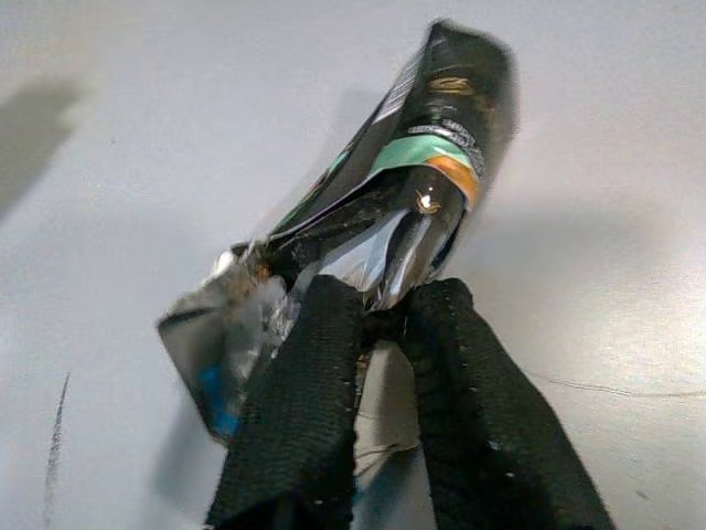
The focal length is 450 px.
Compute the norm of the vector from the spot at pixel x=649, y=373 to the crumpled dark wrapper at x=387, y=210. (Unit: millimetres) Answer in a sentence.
Measured in 3D, the distance from the spot at pixel x=649, y=373 to the crumpled dark wrapper at x=387, y=210 is 68 mm.

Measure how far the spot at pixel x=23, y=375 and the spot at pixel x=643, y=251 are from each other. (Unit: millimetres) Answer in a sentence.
A straight line from the spot at pixel x=23, y=375 to the spot at pixel x=643, y=251 would be 171 mm long.

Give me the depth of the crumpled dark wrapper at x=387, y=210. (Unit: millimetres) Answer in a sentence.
The crumpled dark wrapper at x=387, y=210 sits 105 mm from the camera.

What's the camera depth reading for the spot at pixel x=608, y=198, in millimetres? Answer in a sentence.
The scene depth at the spot at pixel x=608, y=198 is 120 mm.

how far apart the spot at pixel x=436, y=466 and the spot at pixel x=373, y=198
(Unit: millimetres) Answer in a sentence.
In the real scene, the spot at pixel x=436, y=466 and the spot at pixel x=373, y=198 are separated by 62 mm, point to point.

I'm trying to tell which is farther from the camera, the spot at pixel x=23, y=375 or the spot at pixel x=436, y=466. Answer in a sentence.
Of the two, the spot at pixel x=23, y=375 and the spot at pixel x=436, y=466, the farther is the spot at pixel x=23, y=375.

